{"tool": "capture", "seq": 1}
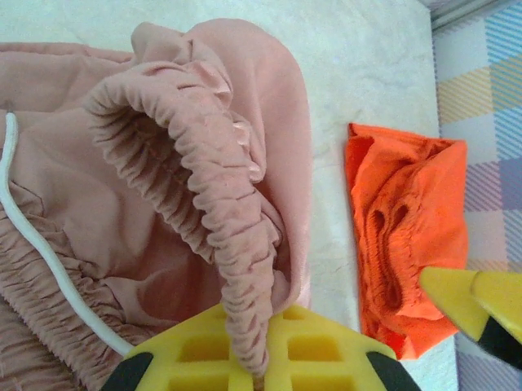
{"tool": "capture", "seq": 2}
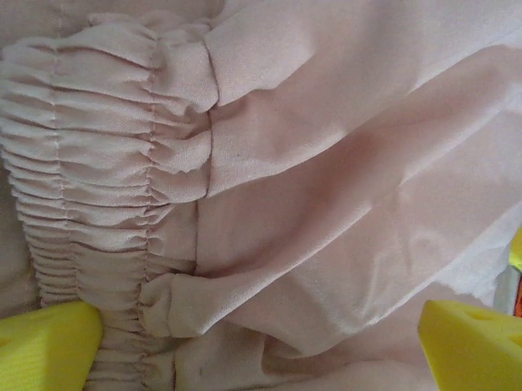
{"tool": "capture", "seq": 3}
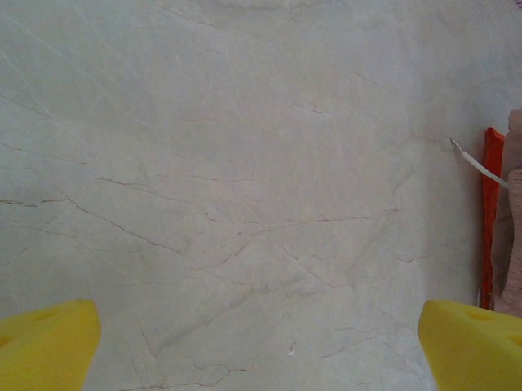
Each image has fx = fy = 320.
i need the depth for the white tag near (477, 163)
377 mm.

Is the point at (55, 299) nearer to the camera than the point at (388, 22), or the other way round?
The point at (55, 299).

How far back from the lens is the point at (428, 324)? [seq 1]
442 mm.

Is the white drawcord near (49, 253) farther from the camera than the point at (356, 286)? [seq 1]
No.

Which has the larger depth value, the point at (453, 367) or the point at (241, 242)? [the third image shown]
The point at (241, 242).

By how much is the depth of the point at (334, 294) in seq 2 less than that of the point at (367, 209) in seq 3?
174 mm.

